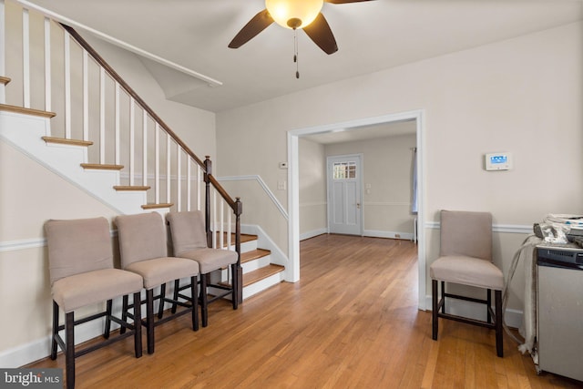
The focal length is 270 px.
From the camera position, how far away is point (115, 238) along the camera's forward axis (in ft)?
8.01

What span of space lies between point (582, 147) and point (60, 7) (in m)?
4.31

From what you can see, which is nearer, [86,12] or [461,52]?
[86,12]

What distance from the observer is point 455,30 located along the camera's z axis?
7.64ft

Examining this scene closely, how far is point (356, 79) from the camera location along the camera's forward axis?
127 inches

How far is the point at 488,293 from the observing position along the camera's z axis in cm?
227

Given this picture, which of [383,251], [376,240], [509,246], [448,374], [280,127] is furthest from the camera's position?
[376,240]

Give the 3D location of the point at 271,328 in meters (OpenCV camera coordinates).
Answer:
(-0.19, 1.23, 2.51)

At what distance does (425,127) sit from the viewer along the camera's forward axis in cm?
283

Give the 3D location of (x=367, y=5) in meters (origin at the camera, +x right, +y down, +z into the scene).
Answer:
(0.56, -1.39, 2.01)

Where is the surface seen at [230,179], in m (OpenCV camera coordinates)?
(-1.00, -0.25, 4.42)

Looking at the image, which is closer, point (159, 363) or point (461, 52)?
point (159, 363)

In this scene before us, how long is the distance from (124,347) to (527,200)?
12.0ft

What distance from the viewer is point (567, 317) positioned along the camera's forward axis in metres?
1.72

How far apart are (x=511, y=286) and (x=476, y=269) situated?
0.66m

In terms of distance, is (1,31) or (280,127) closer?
(1,31)

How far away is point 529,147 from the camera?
7.90 ft

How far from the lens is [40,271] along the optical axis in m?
2.03

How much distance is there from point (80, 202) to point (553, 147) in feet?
13.1

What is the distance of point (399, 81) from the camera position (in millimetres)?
2967

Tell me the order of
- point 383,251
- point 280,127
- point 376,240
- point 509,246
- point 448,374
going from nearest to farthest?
point 448,374, point 509,246, point 280,127, point 383,251, point 376,240

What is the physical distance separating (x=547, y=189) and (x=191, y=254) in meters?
3.25

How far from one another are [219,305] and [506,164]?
3199 millimetres
